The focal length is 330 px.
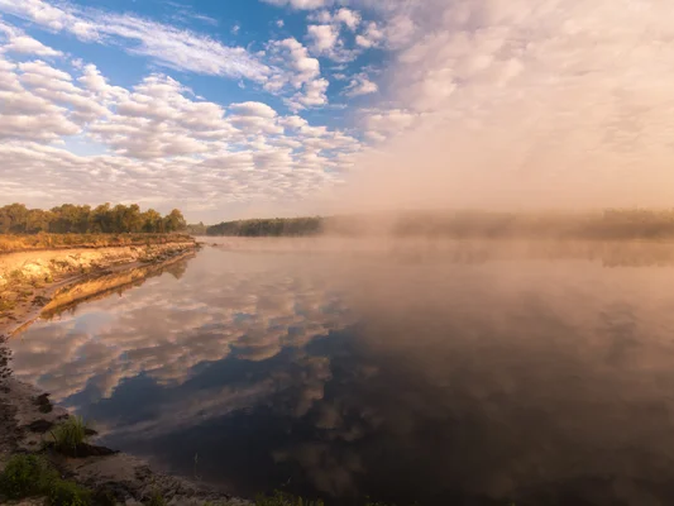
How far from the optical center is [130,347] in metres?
25.1

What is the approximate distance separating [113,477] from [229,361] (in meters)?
11.5

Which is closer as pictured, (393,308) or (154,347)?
(154,347)

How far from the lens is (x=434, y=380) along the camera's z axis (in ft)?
63.4

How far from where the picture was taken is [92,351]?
954 inches

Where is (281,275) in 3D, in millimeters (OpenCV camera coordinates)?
(-10251, 4197, 60920)

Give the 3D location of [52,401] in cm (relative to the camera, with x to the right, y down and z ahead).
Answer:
(-1440, 755, 1666)

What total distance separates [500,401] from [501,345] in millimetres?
8338

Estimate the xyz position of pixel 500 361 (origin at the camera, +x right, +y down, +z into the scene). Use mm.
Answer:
(10577, 7070, 21703)

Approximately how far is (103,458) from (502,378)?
64.1ft

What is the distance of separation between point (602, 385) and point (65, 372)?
1250 inches

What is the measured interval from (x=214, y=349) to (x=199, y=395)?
6907 millimetres

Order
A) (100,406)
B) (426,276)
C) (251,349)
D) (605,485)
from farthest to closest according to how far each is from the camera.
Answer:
1. (426,276)
2. (251,349)
3. (100,406)
4. (605,485)

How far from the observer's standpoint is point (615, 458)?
42.7 feet

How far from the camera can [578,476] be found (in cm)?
1211

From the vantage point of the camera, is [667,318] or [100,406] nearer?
[100,406]

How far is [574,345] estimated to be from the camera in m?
24.5

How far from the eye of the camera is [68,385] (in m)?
18.8

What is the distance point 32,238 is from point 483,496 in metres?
85.6

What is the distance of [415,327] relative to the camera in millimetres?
29041

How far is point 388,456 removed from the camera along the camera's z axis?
13066mm

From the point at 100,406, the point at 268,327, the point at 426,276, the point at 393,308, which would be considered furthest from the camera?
the point at 426,276

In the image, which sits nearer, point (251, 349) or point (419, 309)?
point (251, 349)
